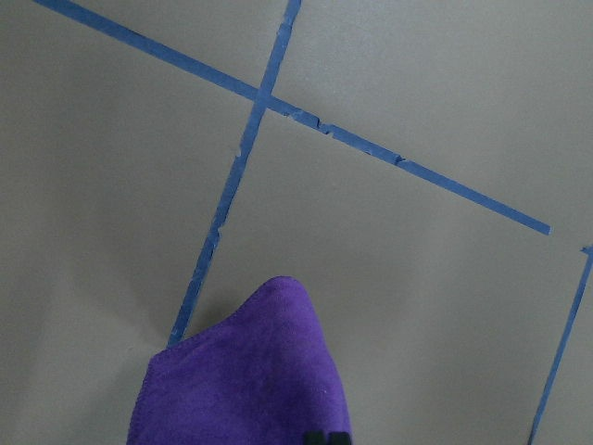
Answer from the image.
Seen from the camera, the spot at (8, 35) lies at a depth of 268 mm.
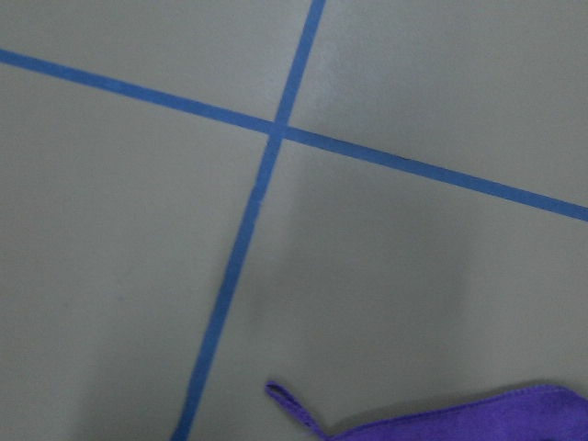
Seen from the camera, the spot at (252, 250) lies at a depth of 281 mm.
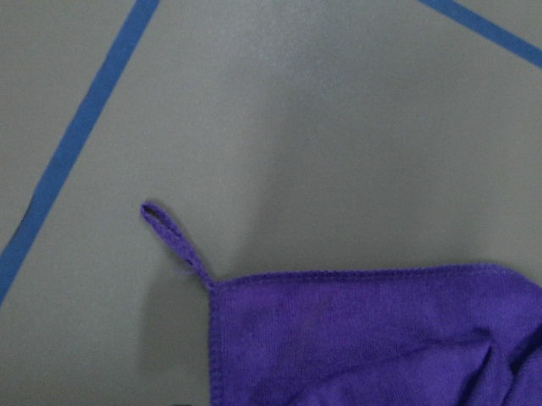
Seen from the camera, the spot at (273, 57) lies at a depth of 196 mm.
